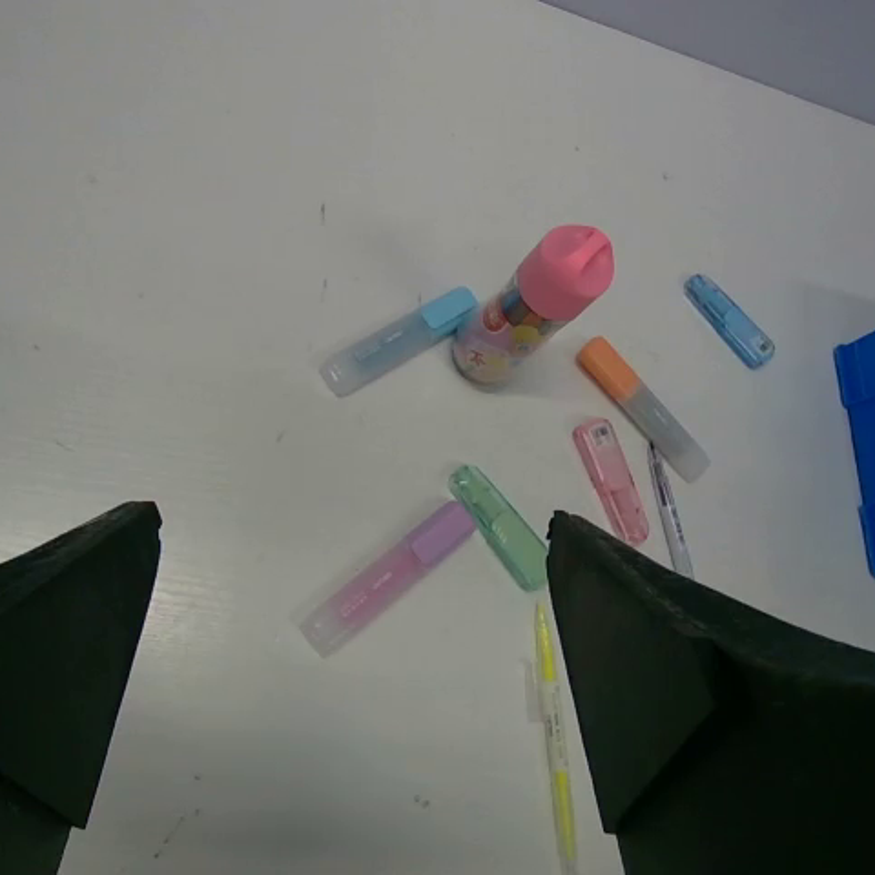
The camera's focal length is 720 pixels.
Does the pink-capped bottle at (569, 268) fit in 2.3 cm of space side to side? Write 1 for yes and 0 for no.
0
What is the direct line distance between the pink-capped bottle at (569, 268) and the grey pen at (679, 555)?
Roughly 22.3 cm
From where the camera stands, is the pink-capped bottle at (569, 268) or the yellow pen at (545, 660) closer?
The pink-capped bottle
